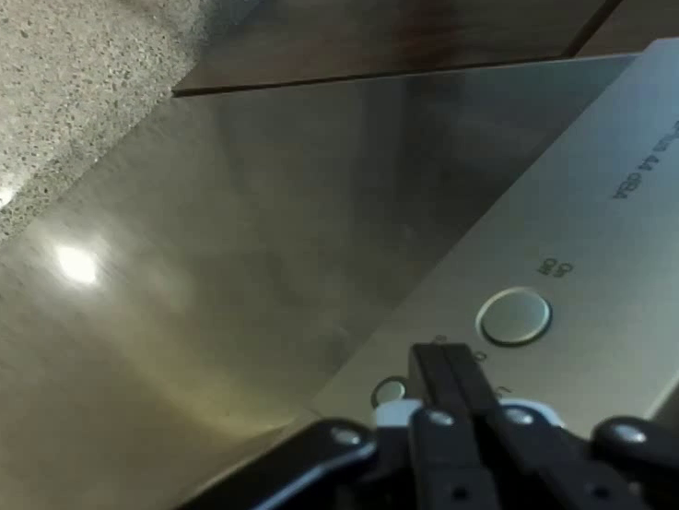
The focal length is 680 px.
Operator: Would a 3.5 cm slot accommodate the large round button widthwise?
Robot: Yes
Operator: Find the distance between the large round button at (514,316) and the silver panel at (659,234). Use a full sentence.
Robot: Taking depth into account, the large round button and the silver panel are 4.9 cm apart.
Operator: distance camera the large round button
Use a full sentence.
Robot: The camera's distance to the large round button comes out to 20.6 cm.
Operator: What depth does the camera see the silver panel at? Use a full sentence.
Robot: The camera is separated from the silver panel by 20.3 cm.
